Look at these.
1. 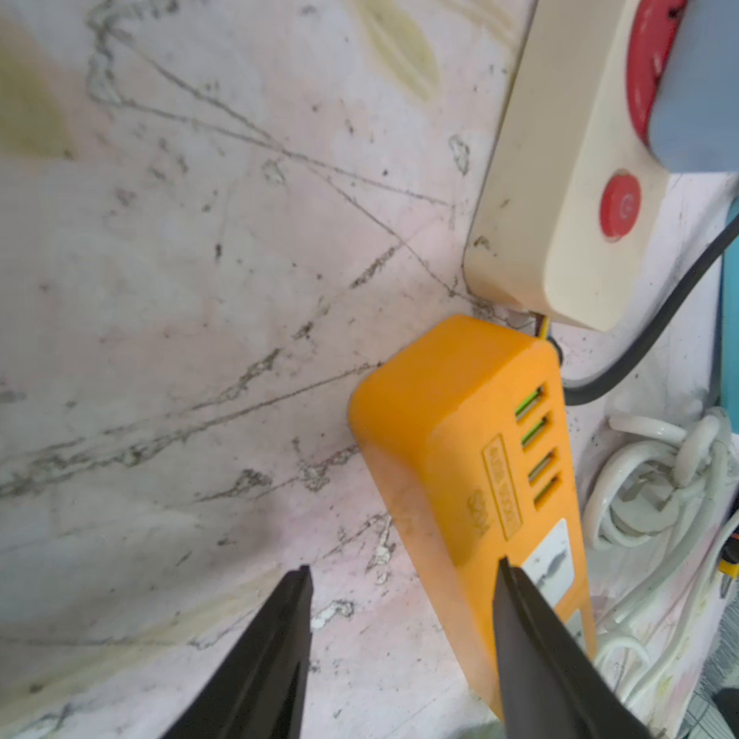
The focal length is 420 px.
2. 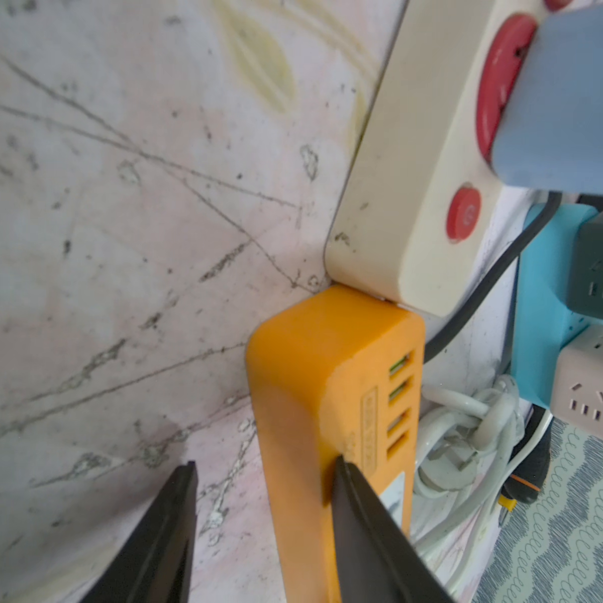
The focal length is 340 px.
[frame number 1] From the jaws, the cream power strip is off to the right as seen in the photo.
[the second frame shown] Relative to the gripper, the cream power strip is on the right.
